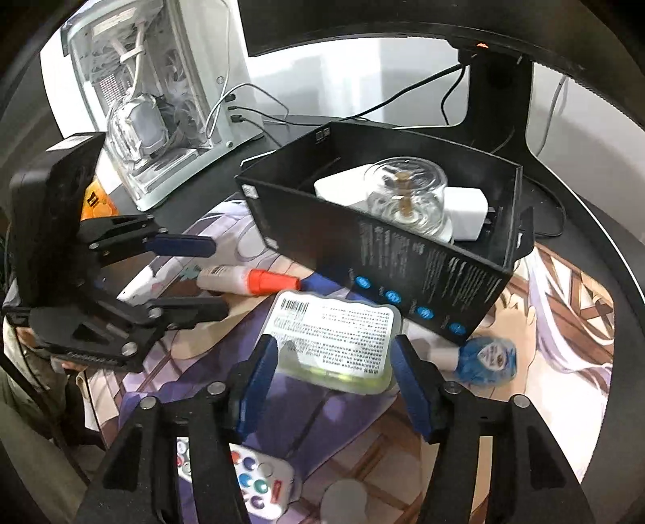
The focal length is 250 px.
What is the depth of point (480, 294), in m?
0.095
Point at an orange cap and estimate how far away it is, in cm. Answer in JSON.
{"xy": [270, 282], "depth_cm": 16.5}
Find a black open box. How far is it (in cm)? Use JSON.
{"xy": [387, 249], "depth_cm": 11.5}
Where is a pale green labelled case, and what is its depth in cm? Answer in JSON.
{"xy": [334, 335], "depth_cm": 13.3}
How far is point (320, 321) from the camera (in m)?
0.139
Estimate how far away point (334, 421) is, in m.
0.120
